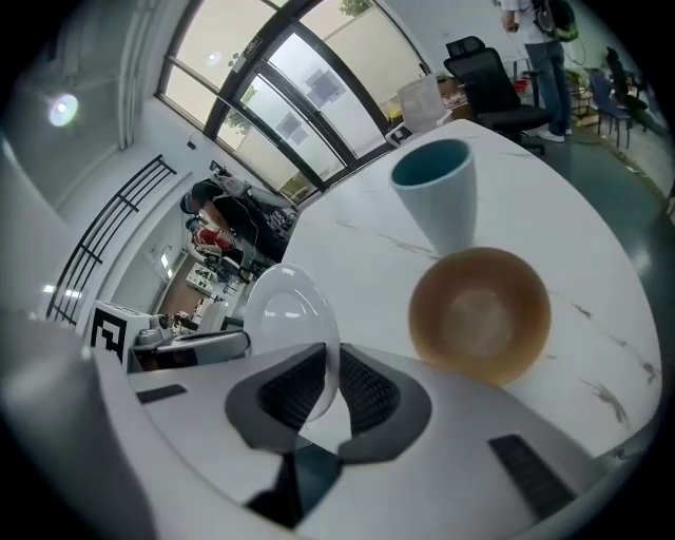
Depth estimate for the spot at pixel (312, 288), please. (Unit: inches) Reply in plain English. That's 5.0in.
So which is further, the spot at pixel (235, 160) or the dark teal cup at (435, 194)? Reply in plain English. My answer is the spot at pixel (235, 160).
what depth is the spot at pixel (323, 268) at
(Unit: inches) Reply in plain English. Depth: 14.3in.
the brown bowl at (480, 313) further than 3.2in from cam
Answer yes or no. yes
Which is closest to the camera between the plate at (291, 315) and the spot at pixel (383, 148)? Reply in plain English. Pretty sure it's the plate at (291, 315).
Which is the closer of the two, the spot at pixel (457, 159) or the spot at pixel (373, 242)? Reply in plain English. That would be the spot at pixel (457, 159).
